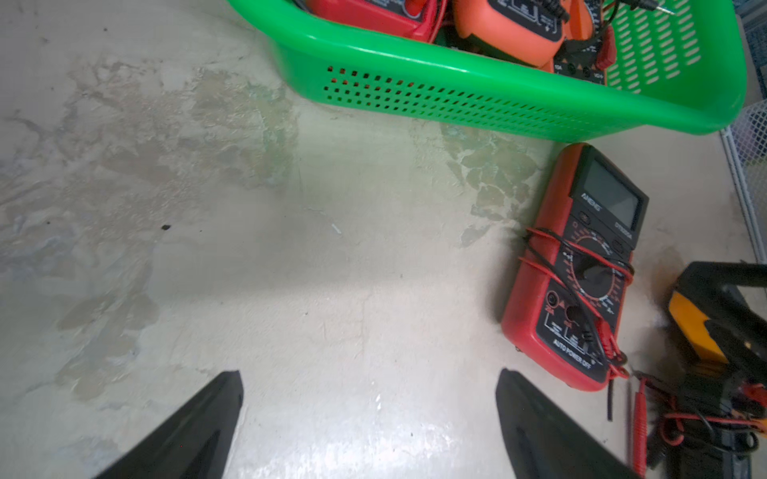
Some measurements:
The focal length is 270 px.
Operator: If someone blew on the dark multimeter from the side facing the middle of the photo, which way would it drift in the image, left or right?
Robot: Right
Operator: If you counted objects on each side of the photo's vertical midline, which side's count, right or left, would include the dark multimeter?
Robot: Right
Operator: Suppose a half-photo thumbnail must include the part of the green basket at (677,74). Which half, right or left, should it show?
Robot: Right
